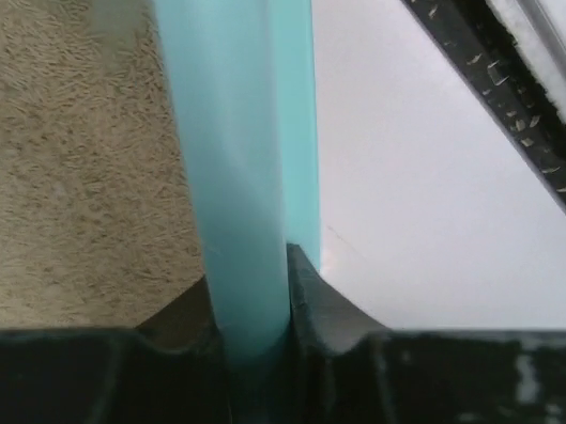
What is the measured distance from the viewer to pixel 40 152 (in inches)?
8.21

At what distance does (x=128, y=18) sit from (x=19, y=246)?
137 mm

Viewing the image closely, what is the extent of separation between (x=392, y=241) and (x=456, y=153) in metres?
0.065

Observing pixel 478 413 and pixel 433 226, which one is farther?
pixel 433 226

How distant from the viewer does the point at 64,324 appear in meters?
0.250

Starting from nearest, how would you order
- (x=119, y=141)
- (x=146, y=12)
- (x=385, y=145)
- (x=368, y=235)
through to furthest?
(x=146, y=12), (x=119, y=141), (x=385, y=145), (x=368, y=235)

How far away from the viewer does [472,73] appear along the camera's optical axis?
0.224 metres

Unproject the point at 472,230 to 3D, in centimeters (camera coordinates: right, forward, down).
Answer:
(11.9, 26.6, 1.1)

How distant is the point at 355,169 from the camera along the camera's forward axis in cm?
24.0

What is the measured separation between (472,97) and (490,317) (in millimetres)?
161

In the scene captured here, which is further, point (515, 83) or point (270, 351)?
point (515, 83)

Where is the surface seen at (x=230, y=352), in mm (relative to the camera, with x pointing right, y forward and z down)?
(-10, 82, 28)

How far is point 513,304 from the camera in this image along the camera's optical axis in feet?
0.975

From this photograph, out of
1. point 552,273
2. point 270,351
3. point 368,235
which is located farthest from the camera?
point 552,273

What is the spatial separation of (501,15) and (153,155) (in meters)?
0.194

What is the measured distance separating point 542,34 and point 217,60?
8.94 inches

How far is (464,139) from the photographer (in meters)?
0.239

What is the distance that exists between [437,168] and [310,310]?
0.185 metres

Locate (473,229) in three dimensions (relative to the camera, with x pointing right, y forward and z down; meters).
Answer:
(0.120, 0.266, 0.011)

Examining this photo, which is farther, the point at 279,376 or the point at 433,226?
the point at 433,226

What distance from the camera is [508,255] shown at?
0.278 meters

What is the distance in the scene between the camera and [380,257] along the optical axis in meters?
0.268

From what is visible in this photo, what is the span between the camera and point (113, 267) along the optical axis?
241 mm
